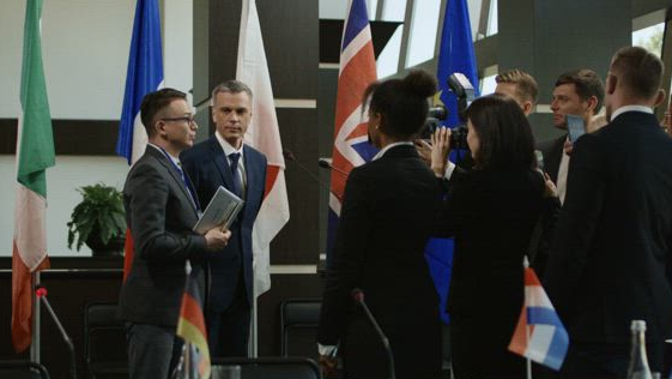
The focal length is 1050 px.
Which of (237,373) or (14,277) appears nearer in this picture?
(237,373)

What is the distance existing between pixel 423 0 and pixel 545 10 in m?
6.35

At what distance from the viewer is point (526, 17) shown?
5.31 m

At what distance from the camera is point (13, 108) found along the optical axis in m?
11.7

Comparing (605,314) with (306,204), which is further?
(306,204)

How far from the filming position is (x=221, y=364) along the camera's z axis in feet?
9.51

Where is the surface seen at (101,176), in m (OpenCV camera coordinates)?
(-2.72, -0.15, 12.07)

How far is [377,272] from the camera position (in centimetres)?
319

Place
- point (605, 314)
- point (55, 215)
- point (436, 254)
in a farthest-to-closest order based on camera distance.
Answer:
point (55, 215) → point (436, 254) → point (605, 314)

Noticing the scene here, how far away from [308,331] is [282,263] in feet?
1.21

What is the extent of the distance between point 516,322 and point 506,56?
250cm

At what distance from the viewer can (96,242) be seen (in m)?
6.84

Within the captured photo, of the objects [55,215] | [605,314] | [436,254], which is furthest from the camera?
[55,215]

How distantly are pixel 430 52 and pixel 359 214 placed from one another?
8177mm

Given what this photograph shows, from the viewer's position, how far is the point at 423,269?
3.25m

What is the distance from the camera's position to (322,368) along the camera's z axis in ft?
10.9

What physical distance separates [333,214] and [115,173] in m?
7.59

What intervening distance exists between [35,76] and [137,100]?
0.51 m

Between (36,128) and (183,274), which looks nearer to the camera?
(183,274)

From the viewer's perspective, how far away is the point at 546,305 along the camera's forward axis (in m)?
2.11

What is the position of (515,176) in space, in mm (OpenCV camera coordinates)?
(557, -39, 3256)

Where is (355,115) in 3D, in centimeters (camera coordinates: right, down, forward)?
(9, -36, 516)

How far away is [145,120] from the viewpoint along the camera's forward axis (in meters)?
4.07
